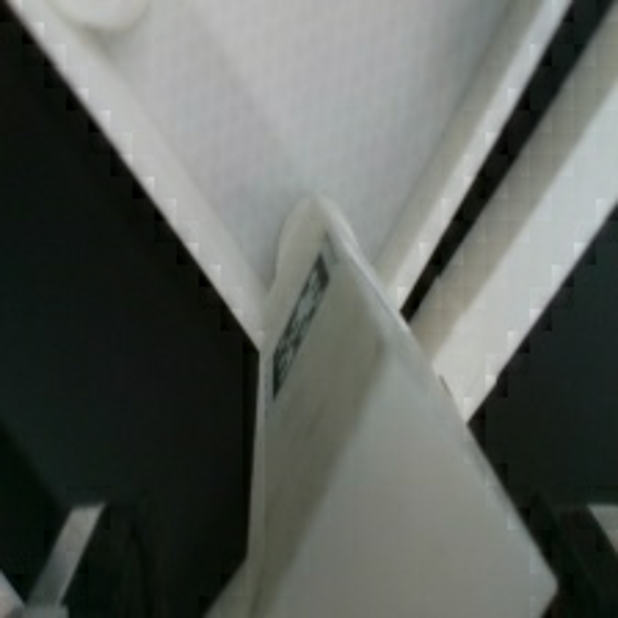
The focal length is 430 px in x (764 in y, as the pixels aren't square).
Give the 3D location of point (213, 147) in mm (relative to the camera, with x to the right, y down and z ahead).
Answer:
(-39, -35, 171)

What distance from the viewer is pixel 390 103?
0.565ft

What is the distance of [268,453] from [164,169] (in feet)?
0.307

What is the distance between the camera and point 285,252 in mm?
168

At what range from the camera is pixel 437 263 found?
0.187m

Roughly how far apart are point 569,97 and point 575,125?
0.012m

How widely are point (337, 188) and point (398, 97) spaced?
0.102ft

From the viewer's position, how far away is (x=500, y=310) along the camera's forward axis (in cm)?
16.3

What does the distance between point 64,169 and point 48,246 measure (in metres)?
0.020

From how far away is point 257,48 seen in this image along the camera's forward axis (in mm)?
166

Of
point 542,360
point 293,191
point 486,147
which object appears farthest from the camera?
point 542,360

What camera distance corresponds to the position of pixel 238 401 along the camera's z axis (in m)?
0.192

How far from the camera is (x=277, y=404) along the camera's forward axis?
9.7cm

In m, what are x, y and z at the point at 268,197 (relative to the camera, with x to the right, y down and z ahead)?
(-0.018, -0.024, 0.175)

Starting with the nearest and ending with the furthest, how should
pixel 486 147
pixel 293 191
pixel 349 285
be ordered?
1. pixel 349 285
2. pixel 486 147
3. pixel 293 191

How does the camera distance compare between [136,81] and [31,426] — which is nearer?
[136,81]

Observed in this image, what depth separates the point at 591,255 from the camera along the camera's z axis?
190 mm

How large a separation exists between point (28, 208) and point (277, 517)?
15.3 centimetres

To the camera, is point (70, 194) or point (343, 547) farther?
point (70, 194)

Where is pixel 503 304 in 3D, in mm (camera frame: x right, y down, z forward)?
(71, 0, 163)

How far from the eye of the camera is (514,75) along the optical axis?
159 millimetres

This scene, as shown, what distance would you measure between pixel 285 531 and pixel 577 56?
17.1cm
